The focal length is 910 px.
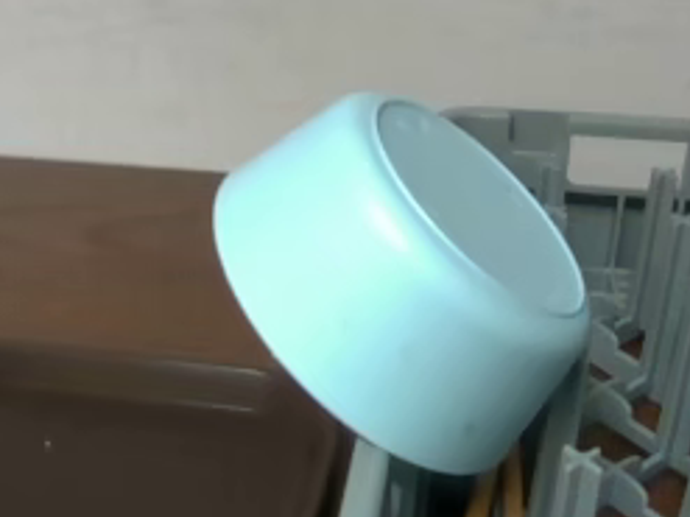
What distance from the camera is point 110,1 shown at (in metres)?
0.601

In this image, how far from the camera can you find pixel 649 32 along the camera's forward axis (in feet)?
1.788

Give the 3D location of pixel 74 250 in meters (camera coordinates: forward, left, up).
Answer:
(0.536, 0.157, 0.005)

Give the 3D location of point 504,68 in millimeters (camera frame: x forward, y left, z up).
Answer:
(571, -101, 120)

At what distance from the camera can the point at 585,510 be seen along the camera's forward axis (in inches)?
9.32

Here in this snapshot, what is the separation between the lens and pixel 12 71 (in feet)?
2.088

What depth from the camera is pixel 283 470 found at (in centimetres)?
36.2

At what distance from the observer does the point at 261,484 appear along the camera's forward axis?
0.356 meters

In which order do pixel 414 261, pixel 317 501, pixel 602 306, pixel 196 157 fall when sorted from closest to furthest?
pixel 414 261 → pixel 317 501 → pixel 602 306 → pixel 196 157

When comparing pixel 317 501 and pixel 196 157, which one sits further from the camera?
pixel 196 157

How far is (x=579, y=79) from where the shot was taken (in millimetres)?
565

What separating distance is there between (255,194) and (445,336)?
6.2 centimetres

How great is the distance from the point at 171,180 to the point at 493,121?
0.859 feet

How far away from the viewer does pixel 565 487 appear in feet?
0.773

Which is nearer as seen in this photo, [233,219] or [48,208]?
[233,219]

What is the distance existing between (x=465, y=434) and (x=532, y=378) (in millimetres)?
22

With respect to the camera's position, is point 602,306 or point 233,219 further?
point 602,306

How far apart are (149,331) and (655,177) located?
261mm

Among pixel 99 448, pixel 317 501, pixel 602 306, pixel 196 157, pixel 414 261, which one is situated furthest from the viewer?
pixel 196 157

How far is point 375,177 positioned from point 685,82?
1.309 feet

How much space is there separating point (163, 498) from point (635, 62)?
1.269 ft

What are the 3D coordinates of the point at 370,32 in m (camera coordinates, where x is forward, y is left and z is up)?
(0.578, -0.017, 0.143)

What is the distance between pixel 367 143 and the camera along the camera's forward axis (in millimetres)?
230
